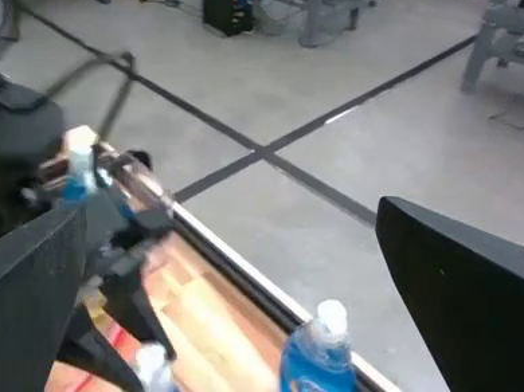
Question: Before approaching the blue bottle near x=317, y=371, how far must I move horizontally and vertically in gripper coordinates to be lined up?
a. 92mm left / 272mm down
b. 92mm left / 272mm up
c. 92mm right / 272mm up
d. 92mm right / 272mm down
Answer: d

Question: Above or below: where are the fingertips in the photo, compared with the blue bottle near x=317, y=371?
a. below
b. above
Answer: b

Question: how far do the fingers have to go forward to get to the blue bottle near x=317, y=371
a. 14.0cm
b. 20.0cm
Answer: b

